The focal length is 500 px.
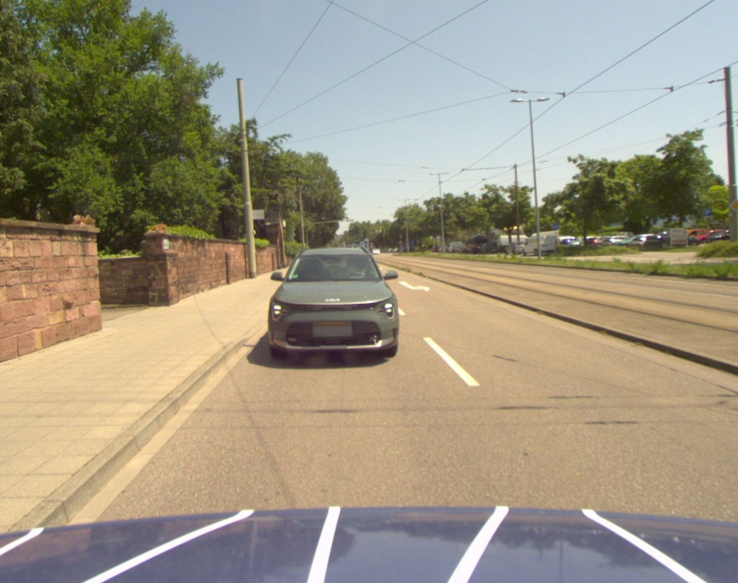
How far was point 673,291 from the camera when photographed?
14576mm

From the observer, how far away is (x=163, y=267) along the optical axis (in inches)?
531

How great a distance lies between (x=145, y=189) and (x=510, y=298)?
27.7 m

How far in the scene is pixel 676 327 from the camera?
9.25 m

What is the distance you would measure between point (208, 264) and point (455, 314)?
10277mm

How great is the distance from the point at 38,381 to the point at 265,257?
26374 mm

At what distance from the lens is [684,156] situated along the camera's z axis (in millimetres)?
41819

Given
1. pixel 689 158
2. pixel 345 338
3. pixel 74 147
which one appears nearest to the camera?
pixel 345 338

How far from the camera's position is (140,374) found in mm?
6262

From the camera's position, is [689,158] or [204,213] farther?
[689,158]

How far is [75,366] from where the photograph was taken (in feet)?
22.2

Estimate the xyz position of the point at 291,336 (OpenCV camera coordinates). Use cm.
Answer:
(-100, 56, 624)

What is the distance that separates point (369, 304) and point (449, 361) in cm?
161

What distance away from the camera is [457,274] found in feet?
86.0

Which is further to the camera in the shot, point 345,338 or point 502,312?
point 502,312

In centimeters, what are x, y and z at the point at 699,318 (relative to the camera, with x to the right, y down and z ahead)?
(633, 50, 1011)

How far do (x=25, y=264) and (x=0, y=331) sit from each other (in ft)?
3.52

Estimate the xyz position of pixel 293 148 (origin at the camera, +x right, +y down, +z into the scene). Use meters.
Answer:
(-12.25, -22.52, 76.25)

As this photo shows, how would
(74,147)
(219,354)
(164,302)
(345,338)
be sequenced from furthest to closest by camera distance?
1. (74,147)
2. (164,302)
3. (219,354)
4. (345,338)

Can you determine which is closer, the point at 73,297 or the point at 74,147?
the point at 73,297

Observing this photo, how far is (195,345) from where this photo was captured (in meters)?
8.41

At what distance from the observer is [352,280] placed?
28.4 ft

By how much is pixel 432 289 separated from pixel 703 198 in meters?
34.1
